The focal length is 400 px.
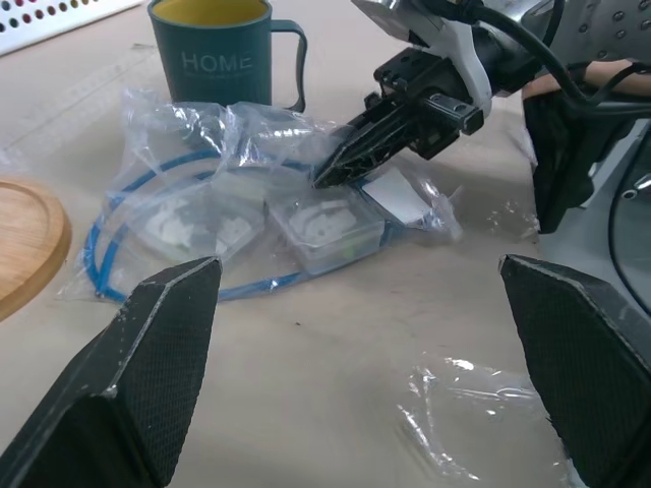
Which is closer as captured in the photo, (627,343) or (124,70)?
(627,343)

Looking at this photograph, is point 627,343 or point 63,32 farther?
point 63,32

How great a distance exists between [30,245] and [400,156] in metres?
0.23

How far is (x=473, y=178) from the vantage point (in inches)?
10.80

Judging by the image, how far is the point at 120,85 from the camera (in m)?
0.38

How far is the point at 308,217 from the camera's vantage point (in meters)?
0.23

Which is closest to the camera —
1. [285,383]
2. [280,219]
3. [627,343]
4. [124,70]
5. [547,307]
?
[627,343]

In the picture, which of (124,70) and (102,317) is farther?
(124,70)

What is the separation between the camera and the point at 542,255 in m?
0.24

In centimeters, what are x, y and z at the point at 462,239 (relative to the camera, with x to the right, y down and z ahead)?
(8.0, -0.4, 23.5)

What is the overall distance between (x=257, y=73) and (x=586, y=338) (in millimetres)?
261

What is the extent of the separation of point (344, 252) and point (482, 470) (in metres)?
0.12

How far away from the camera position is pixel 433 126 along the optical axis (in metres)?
0.23

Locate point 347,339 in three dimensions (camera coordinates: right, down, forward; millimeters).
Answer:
(10, 44, 189)

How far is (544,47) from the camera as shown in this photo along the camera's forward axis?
0.20 metres

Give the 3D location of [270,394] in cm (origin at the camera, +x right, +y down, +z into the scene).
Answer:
(-2.3, 6.2, 16.7)

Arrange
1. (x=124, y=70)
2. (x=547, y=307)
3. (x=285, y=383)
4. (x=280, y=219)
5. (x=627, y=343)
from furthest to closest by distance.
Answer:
(x=124, y=70)
(x=280, y=219)
(x=285, y=383)
(x=547, y=307)
(x=627, y=343)

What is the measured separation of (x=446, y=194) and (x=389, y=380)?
134 millimetres

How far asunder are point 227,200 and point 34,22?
41.2cm

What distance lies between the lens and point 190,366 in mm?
78

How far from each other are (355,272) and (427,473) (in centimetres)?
9.9

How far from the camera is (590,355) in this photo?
67 mm

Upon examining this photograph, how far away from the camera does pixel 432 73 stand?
216 mm
